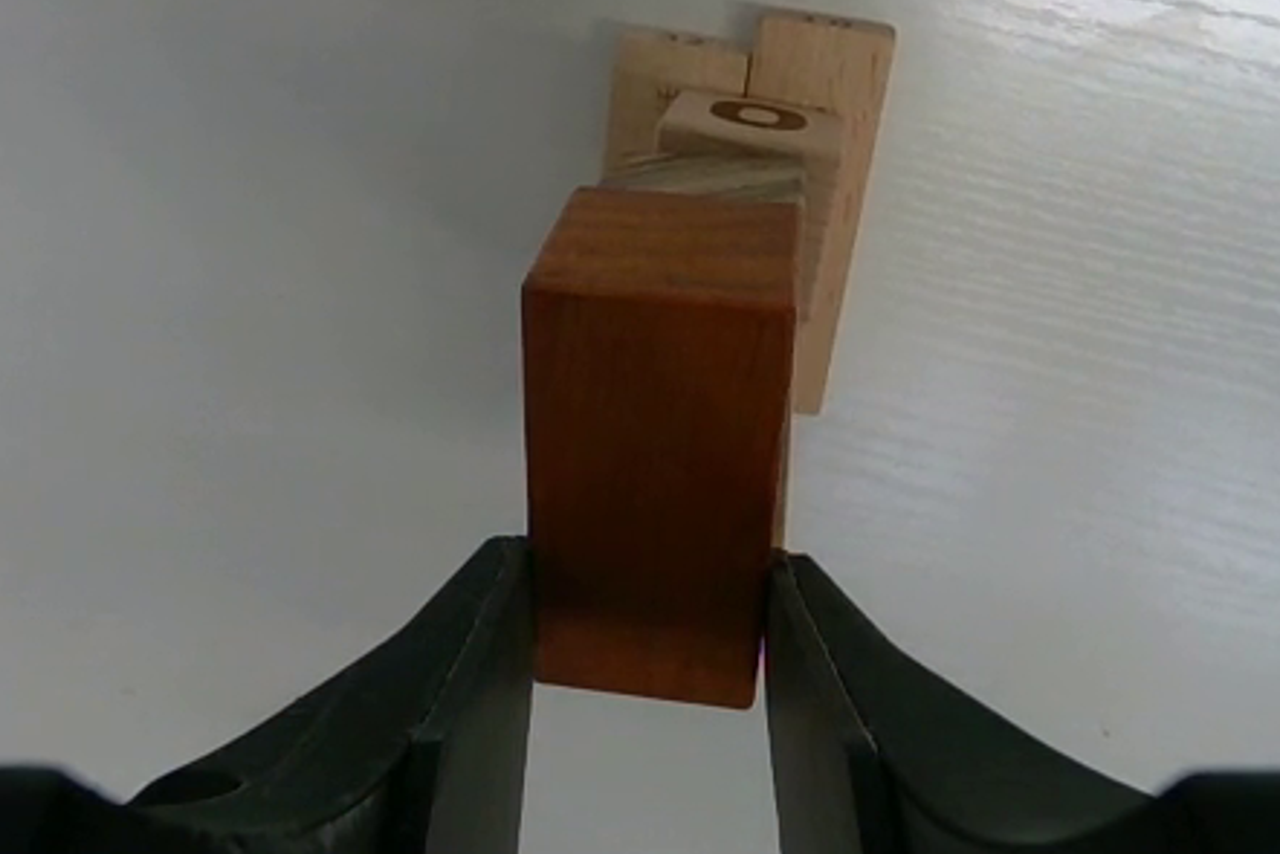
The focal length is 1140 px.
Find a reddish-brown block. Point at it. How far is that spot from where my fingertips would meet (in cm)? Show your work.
Where the fingertips would meet: pixel (642, 567), depth ≈ 14.9 cm
Reddish-brown block: pixel (658, 299), depth ≈ 12.0 cm
Ahead = object depth - fingertip depth = 12.0 - 14.9 = -2.9 cm
Right of the fingertips ≈ 0.2 cm
Down from the fingertips ≈ -3.2 cm
Straight-line distance = √(ahead² + right² + down²) = √((-2.9)² + 0.2² + (-3.2)²) = 4.3 cm
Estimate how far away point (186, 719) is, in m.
0.31
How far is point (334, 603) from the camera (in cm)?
28.5
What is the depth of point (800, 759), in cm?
10.7
